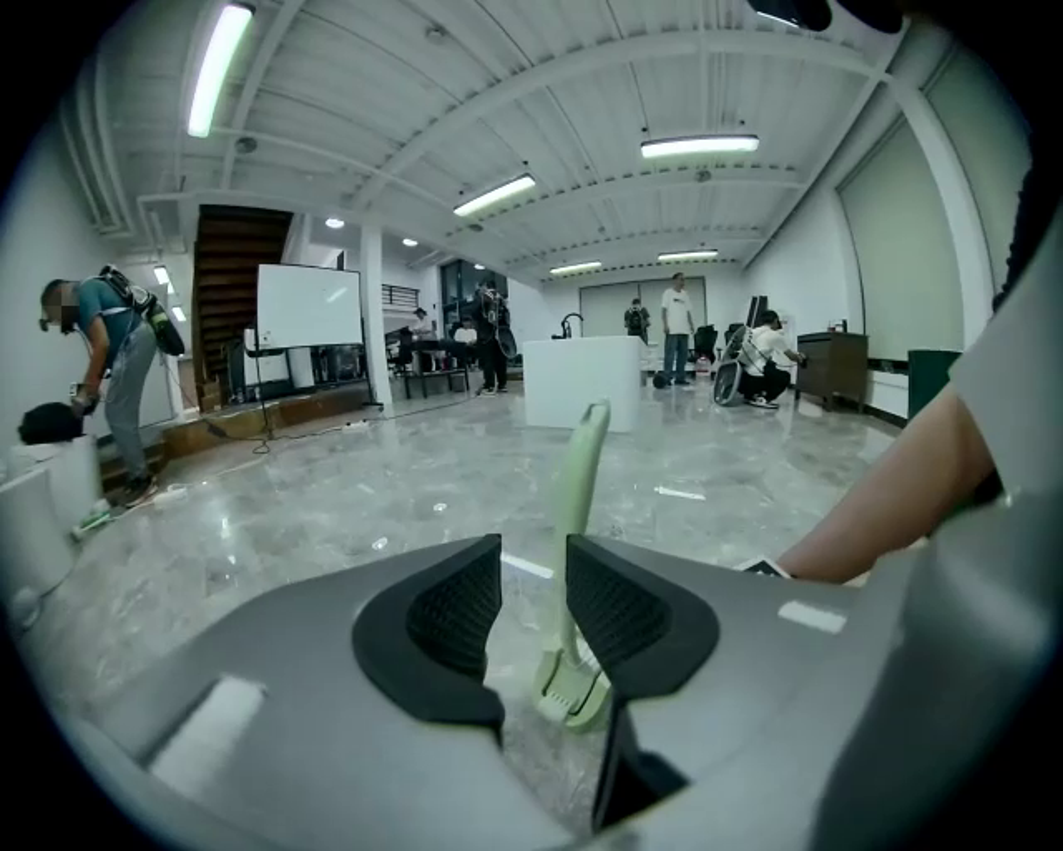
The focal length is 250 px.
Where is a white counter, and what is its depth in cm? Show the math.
Location: (580, 379)
Opposite edges: (524, 384), (640, 384)
Size in pixels = 640 - 524 = 116 px
True size ≈ 71.6 cm
Depth = focal length · true size / size in pixels = 250 · 71.6 / 116 = 154.3 cm
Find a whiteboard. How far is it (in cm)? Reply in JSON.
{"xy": [309, 306], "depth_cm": 196.6}
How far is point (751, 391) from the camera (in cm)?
189.0
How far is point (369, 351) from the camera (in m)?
2.822
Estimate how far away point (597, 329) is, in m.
6.119
